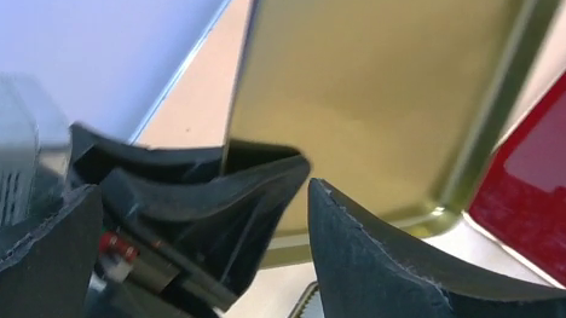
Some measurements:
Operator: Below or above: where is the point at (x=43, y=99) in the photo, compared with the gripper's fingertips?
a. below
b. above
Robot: b.
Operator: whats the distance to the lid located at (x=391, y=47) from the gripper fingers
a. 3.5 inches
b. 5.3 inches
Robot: b.
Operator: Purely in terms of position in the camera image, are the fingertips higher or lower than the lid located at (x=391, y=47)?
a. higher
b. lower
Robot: b.
